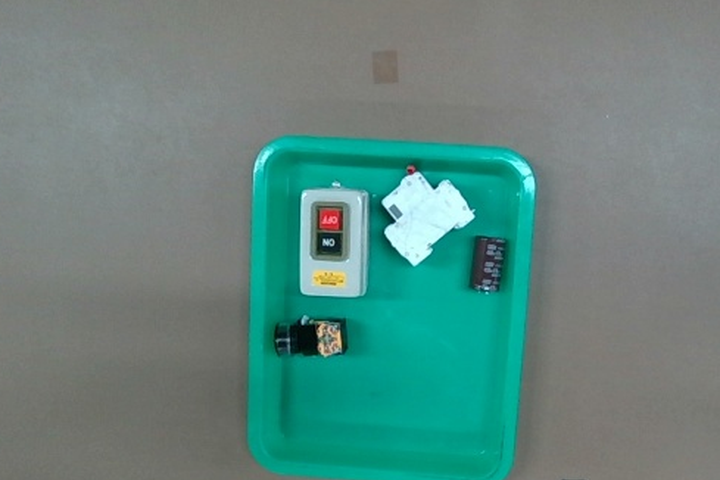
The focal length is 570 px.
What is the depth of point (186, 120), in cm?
55.8
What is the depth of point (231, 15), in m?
0.543
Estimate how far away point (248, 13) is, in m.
0.542
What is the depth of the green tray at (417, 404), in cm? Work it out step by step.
Physical size ≈ 26.3 cm
Edges: (250, 303), (525, 320)
Size in the image = √((525 - 250)² + (320 - 303)²) = 276 px
Distance = focal length · physical size / size in the image = 570 · 26.3 / 276 = 54.3 cm
